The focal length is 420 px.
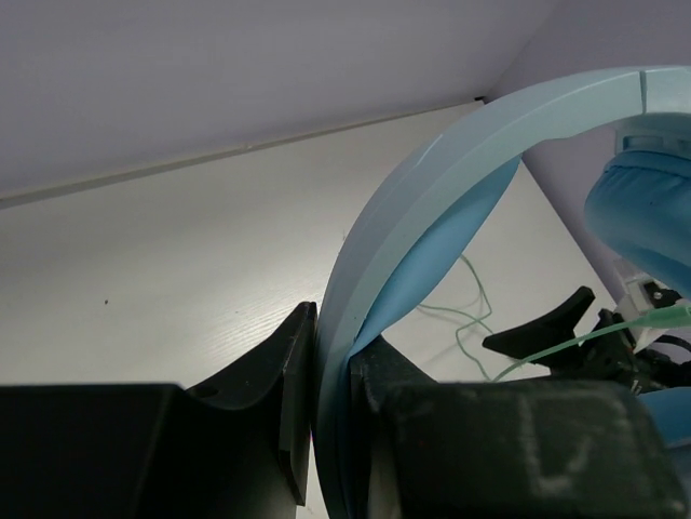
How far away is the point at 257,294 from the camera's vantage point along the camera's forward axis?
23.51 inches

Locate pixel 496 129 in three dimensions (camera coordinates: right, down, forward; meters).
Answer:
(0.032, -0.030, 0.092)

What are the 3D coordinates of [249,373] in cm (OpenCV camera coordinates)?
(-2.0, 2.2, 8.4)

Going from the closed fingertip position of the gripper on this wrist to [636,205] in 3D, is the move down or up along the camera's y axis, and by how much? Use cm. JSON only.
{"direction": "up", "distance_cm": 3.4}

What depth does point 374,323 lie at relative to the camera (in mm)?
102

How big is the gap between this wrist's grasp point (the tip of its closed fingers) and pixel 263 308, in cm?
45.9

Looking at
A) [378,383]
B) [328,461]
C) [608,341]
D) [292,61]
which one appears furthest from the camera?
[292,61]

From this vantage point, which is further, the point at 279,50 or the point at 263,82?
the point at 263,82

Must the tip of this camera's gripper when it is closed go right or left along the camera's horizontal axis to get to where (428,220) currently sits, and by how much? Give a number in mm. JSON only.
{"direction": "right", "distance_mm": 24}

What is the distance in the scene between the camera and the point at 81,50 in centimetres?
42.7

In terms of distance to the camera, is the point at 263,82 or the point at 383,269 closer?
the point at 383,269

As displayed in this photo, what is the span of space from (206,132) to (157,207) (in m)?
0.132

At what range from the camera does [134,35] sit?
0.437m

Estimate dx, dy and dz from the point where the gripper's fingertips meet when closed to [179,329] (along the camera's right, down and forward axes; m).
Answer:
(-0.214, 0.067, 0.399)

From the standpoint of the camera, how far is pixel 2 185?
534 millimetres

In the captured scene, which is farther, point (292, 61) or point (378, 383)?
point (292, 61)

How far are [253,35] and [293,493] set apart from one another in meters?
0.540

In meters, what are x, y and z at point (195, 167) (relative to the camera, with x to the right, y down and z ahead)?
(-0.235, -0.151, 0.648)

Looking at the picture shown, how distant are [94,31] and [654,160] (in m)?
0.495

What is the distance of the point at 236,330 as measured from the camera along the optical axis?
0.570 metres

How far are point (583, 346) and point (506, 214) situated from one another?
439 millimetres

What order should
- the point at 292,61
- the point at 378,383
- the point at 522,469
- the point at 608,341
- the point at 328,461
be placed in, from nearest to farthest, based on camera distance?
the point at 522,469, the point at 378,383, the point at 328,461, the point at 608,341, the point at 292,61

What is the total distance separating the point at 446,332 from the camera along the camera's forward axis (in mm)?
665

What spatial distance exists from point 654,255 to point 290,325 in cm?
11.2

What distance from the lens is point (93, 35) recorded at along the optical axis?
41.8cm

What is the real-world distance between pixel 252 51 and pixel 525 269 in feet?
1.882

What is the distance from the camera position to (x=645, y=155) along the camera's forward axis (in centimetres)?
12.1
